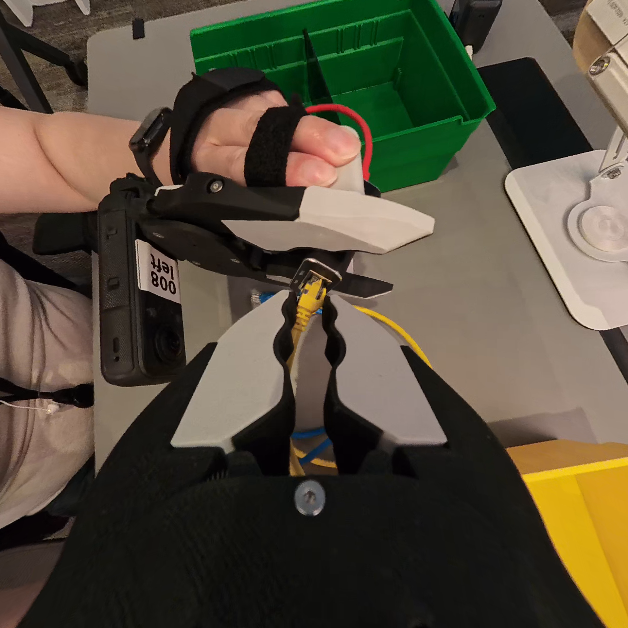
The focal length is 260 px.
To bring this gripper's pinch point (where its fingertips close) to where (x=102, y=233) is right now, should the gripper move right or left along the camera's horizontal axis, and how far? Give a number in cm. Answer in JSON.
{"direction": "left", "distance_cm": 11.7}

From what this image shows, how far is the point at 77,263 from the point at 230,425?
1551mm

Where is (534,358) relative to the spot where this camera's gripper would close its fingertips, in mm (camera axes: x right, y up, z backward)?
(249, -57, -150)

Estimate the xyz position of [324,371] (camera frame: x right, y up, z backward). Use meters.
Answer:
(0.012, -0.065, -0.300)

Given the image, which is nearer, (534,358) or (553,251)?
(534,358)

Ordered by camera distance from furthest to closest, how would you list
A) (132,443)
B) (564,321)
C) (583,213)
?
(583,213) → (564,321) → (132,443)

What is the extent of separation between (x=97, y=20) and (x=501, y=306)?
2651 millimetres

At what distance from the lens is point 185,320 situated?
32.2 cm

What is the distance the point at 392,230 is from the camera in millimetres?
109

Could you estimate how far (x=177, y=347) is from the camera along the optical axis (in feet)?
0.519

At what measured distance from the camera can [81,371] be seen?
35.2 centimetres

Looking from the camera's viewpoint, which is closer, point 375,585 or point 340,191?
point 375,585

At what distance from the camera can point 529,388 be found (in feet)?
0.941

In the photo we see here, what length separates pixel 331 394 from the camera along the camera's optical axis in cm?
7.6

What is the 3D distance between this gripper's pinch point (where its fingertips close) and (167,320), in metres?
0.087

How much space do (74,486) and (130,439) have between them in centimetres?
49.5

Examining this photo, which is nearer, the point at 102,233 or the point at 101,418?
the point at 102,233

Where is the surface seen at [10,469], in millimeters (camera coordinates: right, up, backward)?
(-335, -171, -291)

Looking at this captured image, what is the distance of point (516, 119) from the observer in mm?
379

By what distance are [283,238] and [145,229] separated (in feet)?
0.265

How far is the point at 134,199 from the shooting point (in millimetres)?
149

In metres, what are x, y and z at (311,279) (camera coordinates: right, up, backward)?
(-0.001, 0.018, -0.140)

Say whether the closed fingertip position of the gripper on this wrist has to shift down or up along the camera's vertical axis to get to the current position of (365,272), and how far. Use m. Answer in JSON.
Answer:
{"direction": "up", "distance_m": 0.045}

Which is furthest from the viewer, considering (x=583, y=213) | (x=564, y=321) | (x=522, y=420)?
(x=583, y=213)

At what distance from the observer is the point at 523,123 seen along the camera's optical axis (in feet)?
1.237

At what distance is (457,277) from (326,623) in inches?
13.63

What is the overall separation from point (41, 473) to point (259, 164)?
18.23 inches
